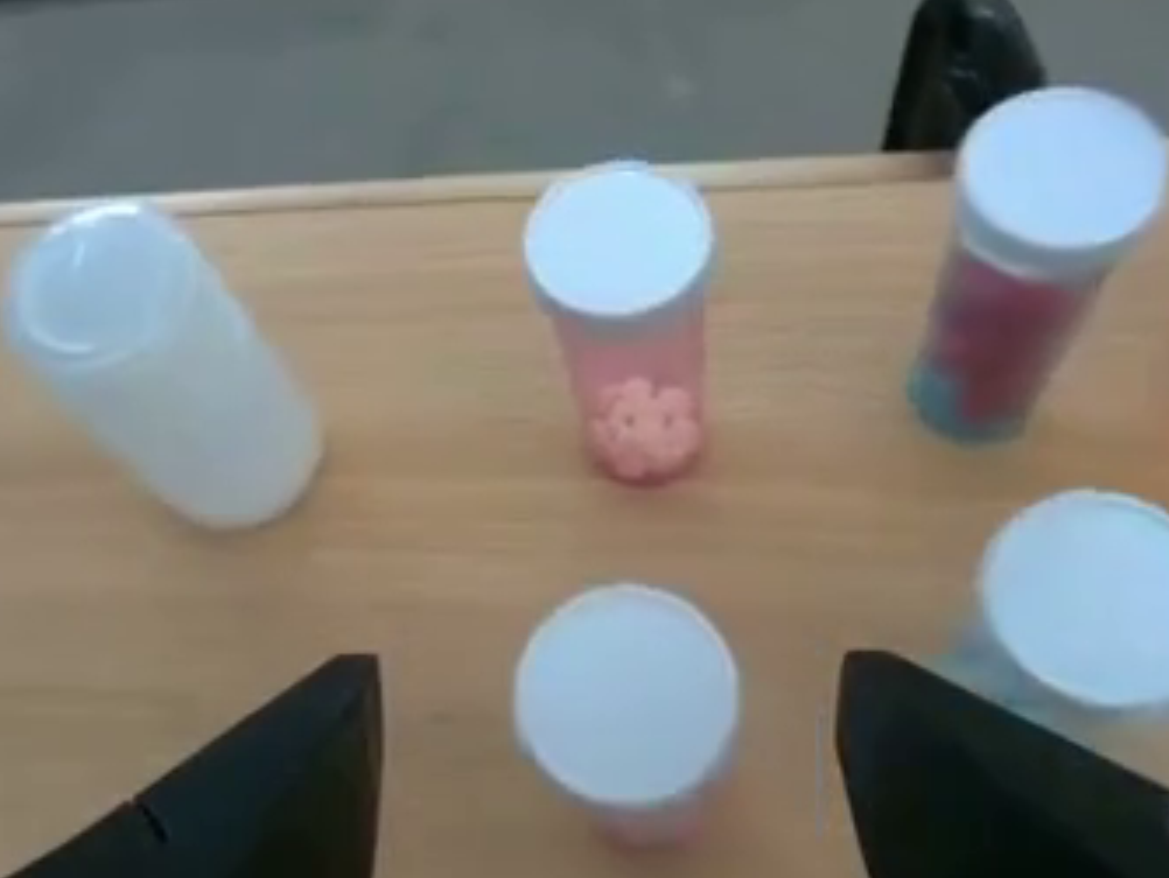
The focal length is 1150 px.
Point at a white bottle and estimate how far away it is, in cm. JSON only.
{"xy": [152, 355], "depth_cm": 17.1}
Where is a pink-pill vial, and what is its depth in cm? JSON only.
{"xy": [617, 246], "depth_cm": 15.8}
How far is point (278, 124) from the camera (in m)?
1.452
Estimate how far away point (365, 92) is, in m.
1.451
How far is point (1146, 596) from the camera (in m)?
0.129
